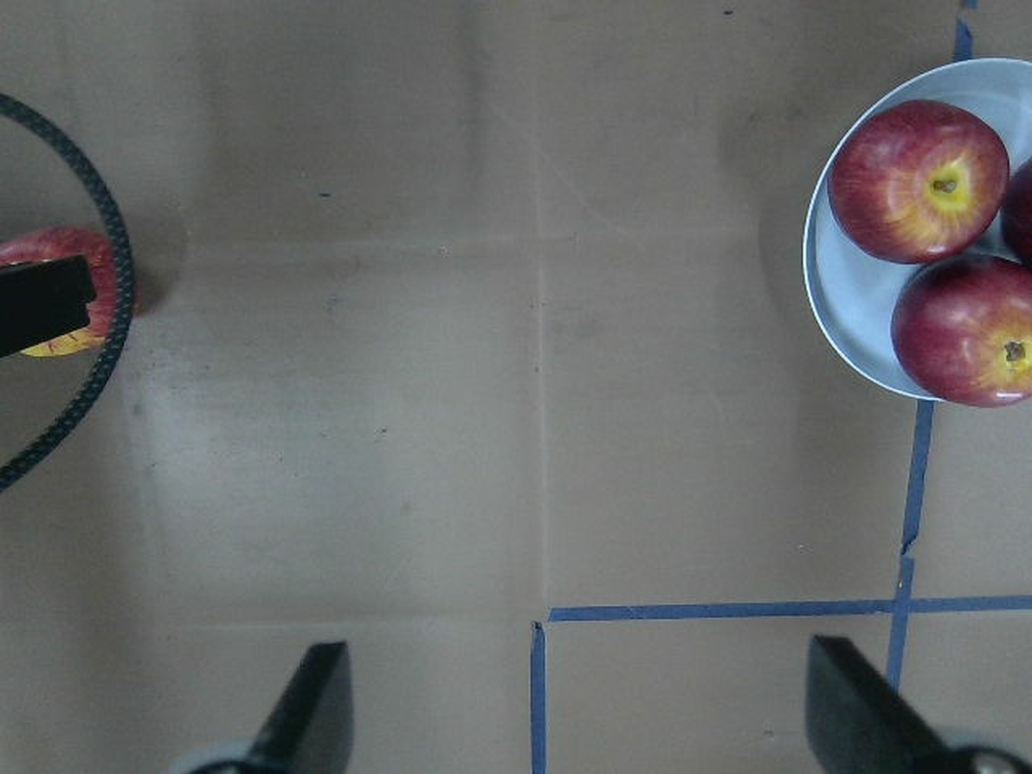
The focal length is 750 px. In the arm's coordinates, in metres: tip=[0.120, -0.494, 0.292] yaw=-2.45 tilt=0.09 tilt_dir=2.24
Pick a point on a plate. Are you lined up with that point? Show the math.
Plate: pixel (855, 289)
Where the gripper would land: (543, 392)
Error right in the image: about 0.181 m
Error up in the image: about 0.058 m
Image right, in the arm's axes = (cos(yaw), sin(yaw)) = (cos(-2.45), sin(-2.45)) = (-0.770, -0.638)
Image up, in the arm's axes = (-sin(yaw), cos(yaw)) = (0.638, -0.770)
Move = error right * image right + error up * image up = 0.181 * (-0.770, -0.638) + 0.058 * (0.638, -0.770) = (-0.102, -0.160) m
Goal = tip + move = (0.120, -0.494) + (-0.102, -0.160) = (0.018, -0.654) m
Length of the move = sqrt((-0.102)^2 + (-0.160)^2) = 0.190 m
Lined up (within 0.02 m)? 0.190 >= 0.02, so no
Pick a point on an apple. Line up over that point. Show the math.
Apple: pixel (923, 170)
Where the gripper would land: (543, 392)
Error right in the image: about 0.178 m
Error up in the image: about 0.118 m
Image right, in the arm's axes = (cos(yaw), sin(yaw)) = (cos(-2.45), sin(-2.45)) = (-0.770, -0.638)
Image up, in the arm's axes = (-sin(yaw), cos(yaw)) = (0.638, -0.770)
Move = error right * image right + error up * image up = 0.178 * (-0.770, -0.638) + 0.118 * (0.638, -0.770) = (-0.062, -0.204) m
Goal = tip + move = (0.120, -0.494) + (-0.062, -0.204) = (0.058, -0.698) m
Length of the move = sqrt((-0.062)^2 + (-0.204)^2) = 0.213 m
Lined up before the move (within 0.02 m)? 0.213 >= 0.02, so no
